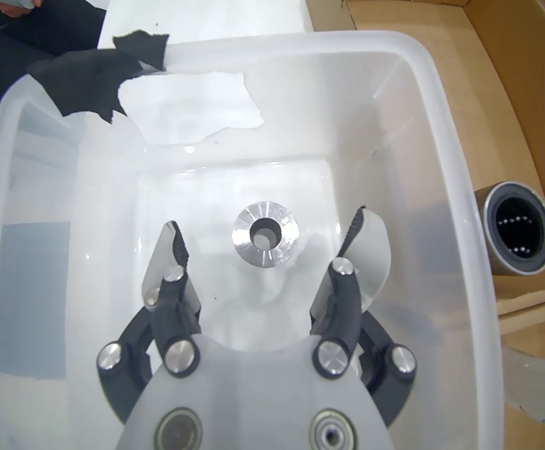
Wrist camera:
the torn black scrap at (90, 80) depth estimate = 9.0 cm
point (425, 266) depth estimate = 8.4 cm
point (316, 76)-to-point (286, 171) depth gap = 7.7 cm
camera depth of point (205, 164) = 17.5 cm
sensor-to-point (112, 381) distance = 6.0 cm
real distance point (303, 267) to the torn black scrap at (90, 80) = 16.8 cm
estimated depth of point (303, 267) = 16.0 cm
